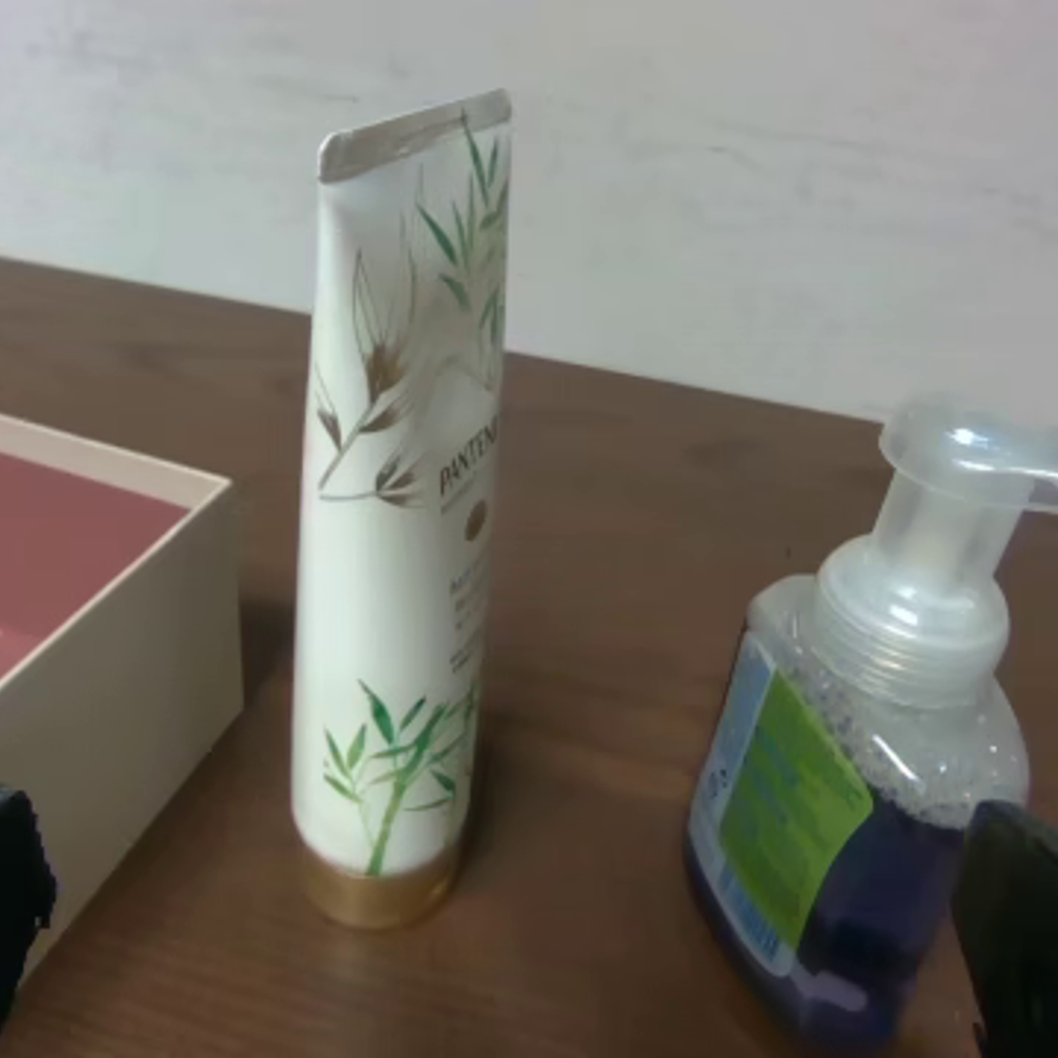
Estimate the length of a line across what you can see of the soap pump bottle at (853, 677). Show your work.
Physical size ≈ 7.2 cm
Edges: (748, 616), (1027, 778)
Apparent size = √((1027 − 748)² + (778 − 616)²) = 323 px
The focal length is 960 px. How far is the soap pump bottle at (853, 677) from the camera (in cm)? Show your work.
Depth = focal length × physical size ÷ apparent size = 960 × 7.2 ÷ 323 = 21.4 cm
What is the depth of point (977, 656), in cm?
19.5
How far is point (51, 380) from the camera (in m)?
0.517
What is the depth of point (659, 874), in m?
0.289
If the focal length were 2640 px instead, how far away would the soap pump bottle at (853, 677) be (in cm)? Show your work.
Depth = focal length × physical size ÷ apparent size = 2640 × 7.2 ÷ 323 = 58.8 cm
